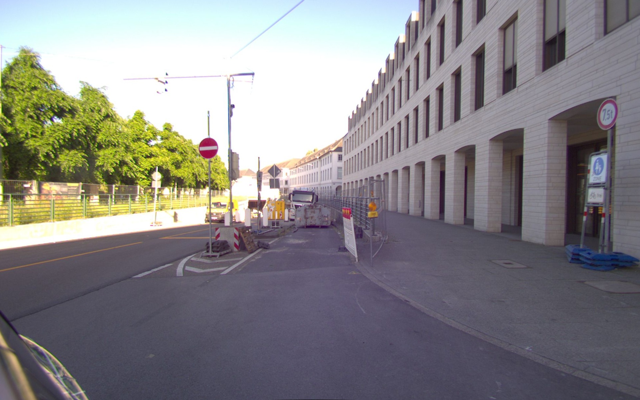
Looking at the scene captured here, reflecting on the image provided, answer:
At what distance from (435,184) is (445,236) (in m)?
8.48

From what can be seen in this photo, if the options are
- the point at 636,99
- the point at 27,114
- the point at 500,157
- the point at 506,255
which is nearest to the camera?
the point at 636,99

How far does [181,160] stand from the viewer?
42.7 metres

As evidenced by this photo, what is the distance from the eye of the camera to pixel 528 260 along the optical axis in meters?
7.87

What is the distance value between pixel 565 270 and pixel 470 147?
960 cm

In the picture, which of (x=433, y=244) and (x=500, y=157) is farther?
(x=500, y=157)

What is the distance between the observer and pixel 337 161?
7654cm

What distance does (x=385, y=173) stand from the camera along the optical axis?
33971 mm

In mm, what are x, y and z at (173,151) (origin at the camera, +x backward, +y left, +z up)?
(-42550, 18105, 5905)

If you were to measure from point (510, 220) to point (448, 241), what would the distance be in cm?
790

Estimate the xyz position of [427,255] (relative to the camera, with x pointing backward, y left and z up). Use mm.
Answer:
(-8895, -2995, -1467)

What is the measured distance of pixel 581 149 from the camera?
12647 mm

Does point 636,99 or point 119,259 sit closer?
point 636,99

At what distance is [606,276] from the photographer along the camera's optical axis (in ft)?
21.0

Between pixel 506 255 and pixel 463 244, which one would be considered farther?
pixel 463 244

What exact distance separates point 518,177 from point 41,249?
67.2 ft

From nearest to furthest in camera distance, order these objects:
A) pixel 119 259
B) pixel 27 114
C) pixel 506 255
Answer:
pixel 506 255 → pixel 119 259 → pixel 27 114

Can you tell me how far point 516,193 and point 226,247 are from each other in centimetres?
1441

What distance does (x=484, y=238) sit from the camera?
1206 cm

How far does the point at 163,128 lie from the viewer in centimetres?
4338

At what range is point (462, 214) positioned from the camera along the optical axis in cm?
1690

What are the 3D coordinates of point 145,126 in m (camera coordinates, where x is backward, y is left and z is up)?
(-37.48, 19.11, 7.92)

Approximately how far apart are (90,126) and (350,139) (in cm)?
3946
